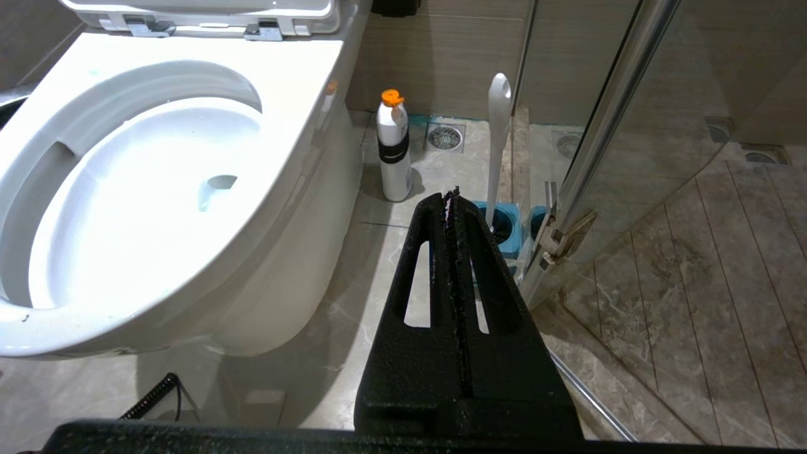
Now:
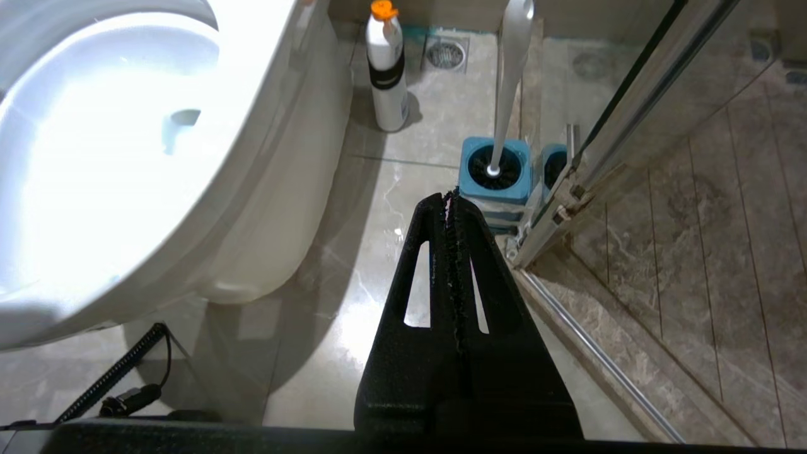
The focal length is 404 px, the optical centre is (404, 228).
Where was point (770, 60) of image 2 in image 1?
[728, 142]
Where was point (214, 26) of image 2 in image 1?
[258, 109]
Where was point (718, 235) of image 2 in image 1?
[701, 292]
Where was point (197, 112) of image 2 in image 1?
[233, 178]
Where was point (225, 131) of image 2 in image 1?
[264, 181]
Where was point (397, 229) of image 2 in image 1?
hidden
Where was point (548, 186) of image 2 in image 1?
[534, 238]
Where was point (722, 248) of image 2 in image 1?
[707, 305]
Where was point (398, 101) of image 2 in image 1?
[403, 174]
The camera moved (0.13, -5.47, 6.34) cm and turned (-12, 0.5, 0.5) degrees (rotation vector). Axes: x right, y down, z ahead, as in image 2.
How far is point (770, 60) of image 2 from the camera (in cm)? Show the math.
Match in image 1: (728, 142)
Lens distortion: small
With the camera's turn undone = (728, 142) rotated by (12, -0.5, -0.5) degrees = (744, 46)
Parallax in x = 744 − 770 = -26 px
Pixels from centre = 744 − 404 = 340 px
Depth = (focal length × move right − pixels from centre × move ahead) ÷ parallax = (404 × 0.13 − 340 × 6.34) ÷ (-26) = (52.52 − 2155.6) ÷ (-26) = -2103.08 ÷ (-26) = 80.9 cm
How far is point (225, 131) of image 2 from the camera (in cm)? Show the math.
Match in image 1: (264, 181)
Lens distortion: small
With the camera's turn undone = (264, 181) rotated by (12, -0.5, -0.5) degrees = (252, 93)
Parallax in y = 93 − 131 = -38 px
Pixels from centre = 93 − 228 = -135 px
Depth = (focal length × move down − pixels from centre × move ahead) ÷ parallax = (404 × (-5.47) − (-135) × 6.34) ÷ (-38) = (-2209.88 − (-855.9)) ÷ (-38) = -1353.98 ÷ (-38) = 35.6 cm
